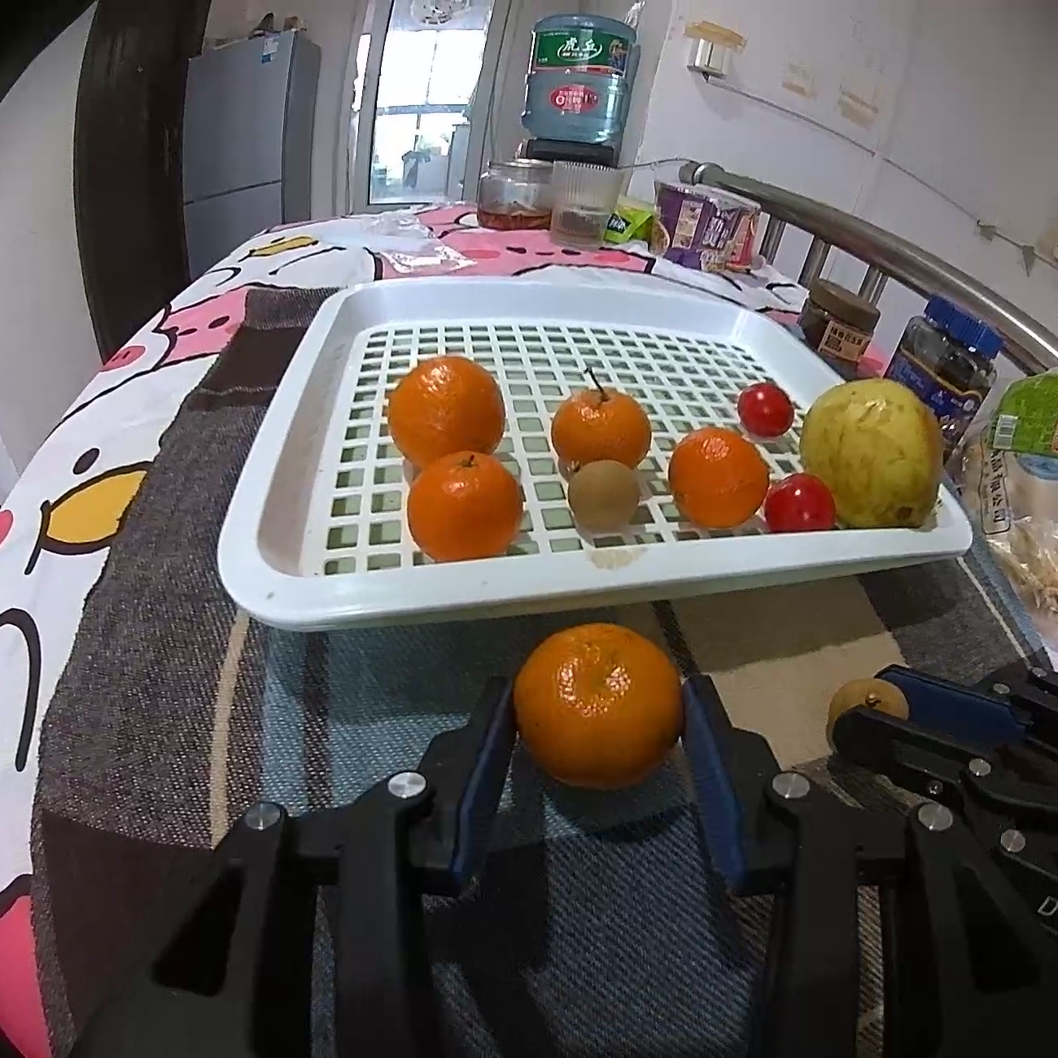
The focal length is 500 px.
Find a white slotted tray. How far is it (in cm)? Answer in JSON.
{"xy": [294, 521], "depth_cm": 14.9}
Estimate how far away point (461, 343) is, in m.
0.262
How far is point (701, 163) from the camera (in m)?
0.842
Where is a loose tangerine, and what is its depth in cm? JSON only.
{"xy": [596, 705], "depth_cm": 10.3}
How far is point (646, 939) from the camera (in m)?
0.100
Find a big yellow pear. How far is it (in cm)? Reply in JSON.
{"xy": [872, 453], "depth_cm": 17.6}
